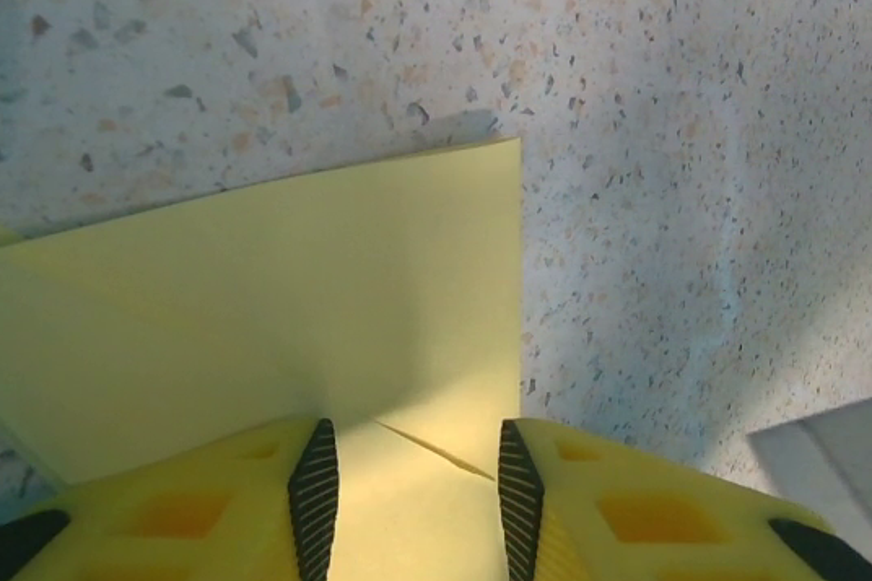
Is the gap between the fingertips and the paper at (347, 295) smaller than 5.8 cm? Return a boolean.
True
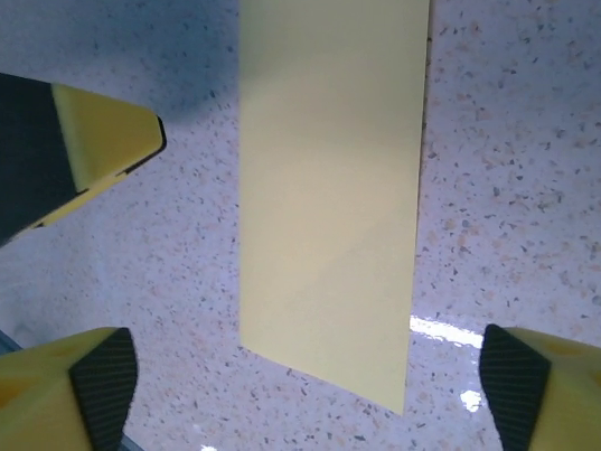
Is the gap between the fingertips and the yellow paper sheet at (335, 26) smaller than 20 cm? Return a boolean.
True
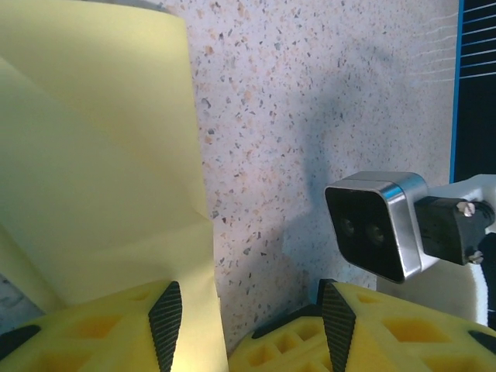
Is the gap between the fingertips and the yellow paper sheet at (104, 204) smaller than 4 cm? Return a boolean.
False
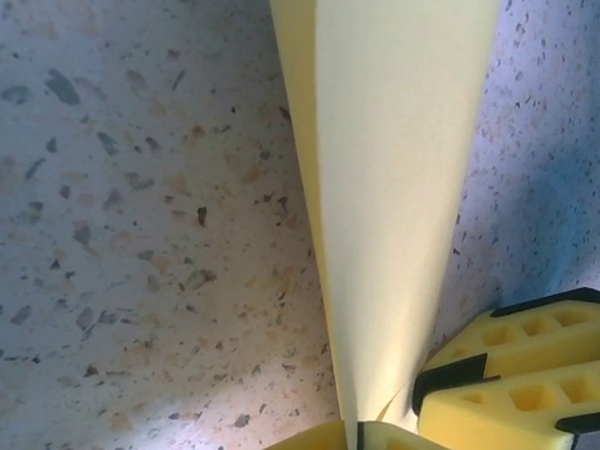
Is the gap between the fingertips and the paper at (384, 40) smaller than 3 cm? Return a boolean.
False
